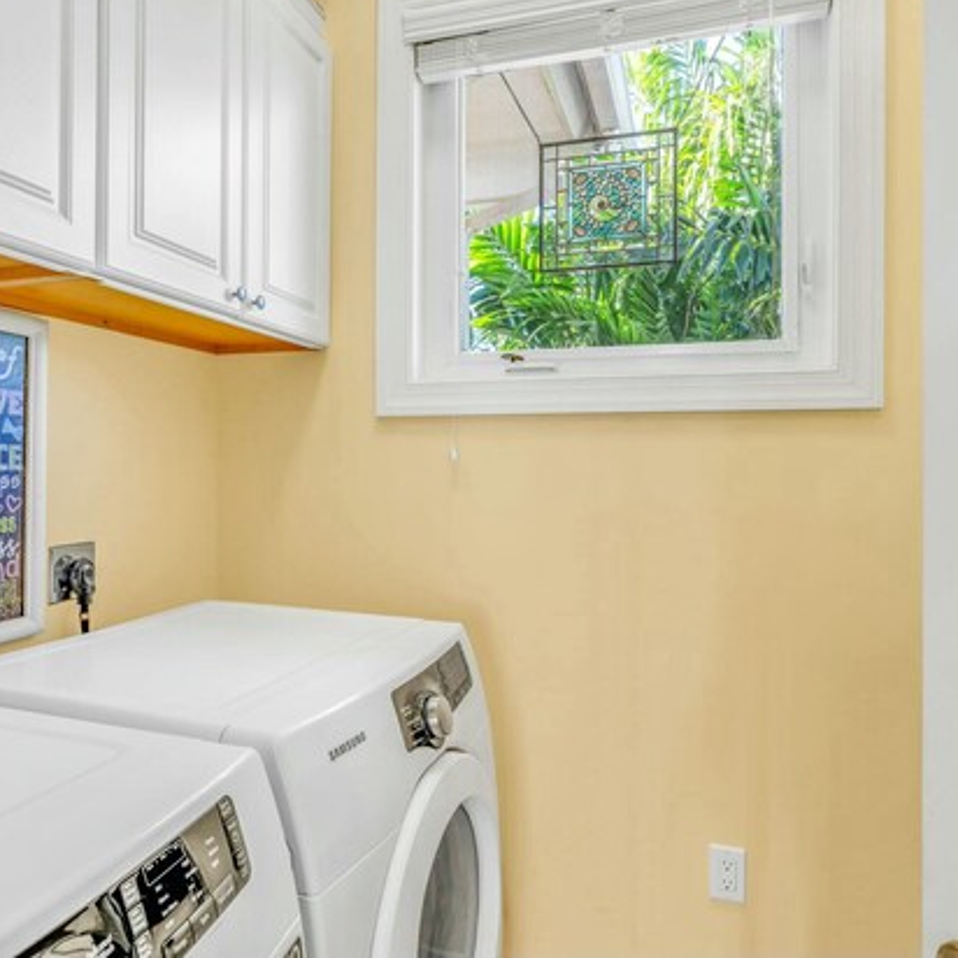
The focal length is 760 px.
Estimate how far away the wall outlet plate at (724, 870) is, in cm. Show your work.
Edges: (726, 844), (726, 902)
Physical size ≈ 11.3 cm
Apparent size = 902 − 844 = 58 px
Distance from the camera = focal length × physical size / apparent size = 760 × 11.3 / 58 = 148.1 cm
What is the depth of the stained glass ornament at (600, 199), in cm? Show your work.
Edges: (608, 134), (608, 269)
Physical size ≈ 29.7 cm
Apparent size = 269 − 134 = 135 px
Distance from the camera = focal length × physical size / apparent size = 760 × 29.7 / 135 = 167.2 cm
